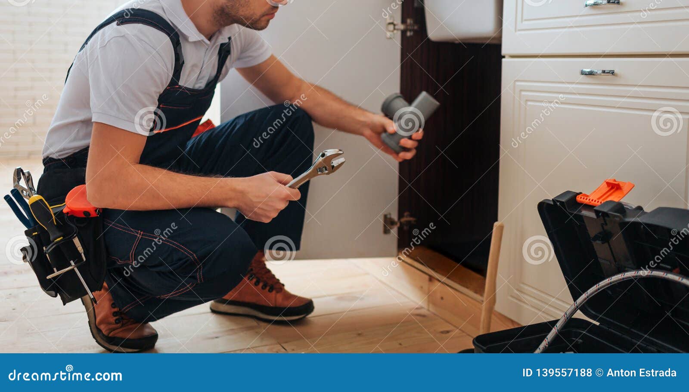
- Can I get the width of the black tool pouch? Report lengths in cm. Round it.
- 23 centimetres
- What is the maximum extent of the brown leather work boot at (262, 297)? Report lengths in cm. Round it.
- 31 centimetres
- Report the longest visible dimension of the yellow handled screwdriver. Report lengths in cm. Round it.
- 30 centimetres
